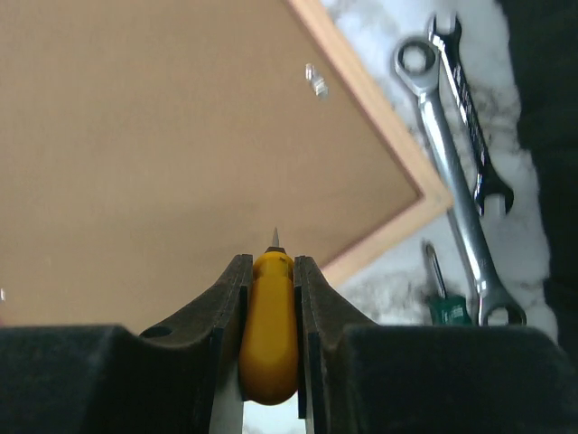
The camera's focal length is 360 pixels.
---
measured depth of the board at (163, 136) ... 24.8 cm.
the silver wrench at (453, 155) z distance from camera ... 25.1 cm.
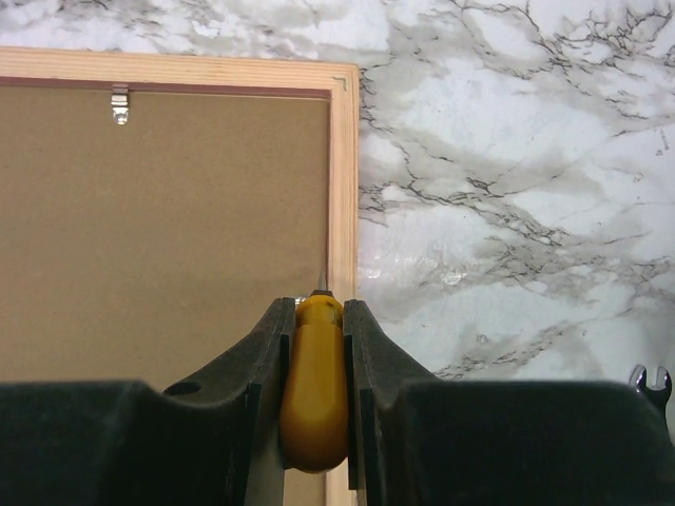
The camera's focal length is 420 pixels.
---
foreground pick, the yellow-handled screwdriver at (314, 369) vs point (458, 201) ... The yellow-handled screwdriver at (314, 369).
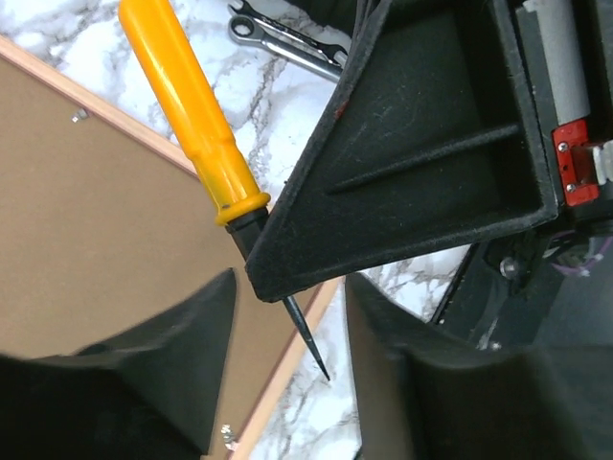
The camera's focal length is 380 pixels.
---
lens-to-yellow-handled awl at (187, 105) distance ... 10.6 cm.
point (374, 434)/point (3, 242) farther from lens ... Point (3, 242).
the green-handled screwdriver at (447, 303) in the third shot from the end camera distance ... 24.4 cm.
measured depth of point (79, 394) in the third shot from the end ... 3.4 cm.
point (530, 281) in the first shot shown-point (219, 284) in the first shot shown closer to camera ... Point (219, 284) in the first shot shown.
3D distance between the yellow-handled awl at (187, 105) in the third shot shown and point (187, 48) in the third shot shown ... 1.8 cm.
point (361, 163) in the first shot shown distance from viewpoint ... 24.7 cm.
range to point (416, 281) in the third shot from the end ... 26.4 cm.
